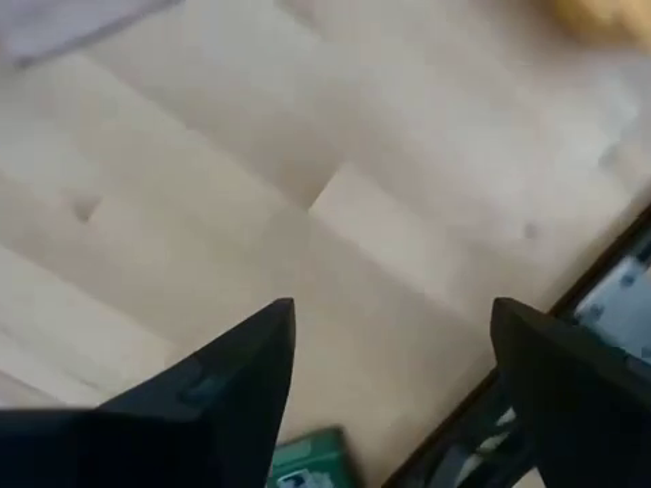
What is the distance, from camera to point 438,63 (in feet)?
0.927

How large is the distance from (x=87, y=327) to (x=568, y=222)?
1.234 ft

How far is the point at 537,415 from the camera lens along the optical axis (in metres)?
0.085

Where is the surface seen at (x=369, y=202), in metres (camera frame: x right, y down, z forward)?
(0.032, -0.030, 0.315)

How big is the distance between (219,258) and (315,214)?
7.9 cm

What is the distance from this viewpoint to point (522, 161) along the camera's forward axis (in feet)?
0.985

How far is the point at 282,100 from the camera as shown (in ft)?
0.969

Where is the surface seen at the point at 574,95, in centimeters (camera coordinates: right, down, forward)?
(16.8, -10.1, 28.4)

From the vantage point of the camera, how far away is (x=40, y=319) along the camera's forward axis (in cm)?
35.4

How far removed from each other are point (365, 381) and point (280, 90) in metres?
0.235

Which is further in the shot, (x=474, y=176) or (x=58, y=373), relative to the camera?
(x=58, y=373)

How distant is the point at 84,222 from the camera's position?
0.327m

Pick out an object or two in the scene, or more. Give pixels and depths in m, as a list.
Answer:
- packet (312, 460): 0.340 m

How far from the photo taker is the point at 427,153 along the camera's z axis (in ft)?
0.991

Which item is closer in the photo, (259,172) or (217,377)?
(217,377)

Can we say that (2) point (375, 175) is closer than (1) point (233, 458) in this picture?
No

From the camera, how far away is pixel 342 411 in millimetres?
371

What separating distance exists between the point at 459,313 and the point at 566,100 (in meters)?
0.171
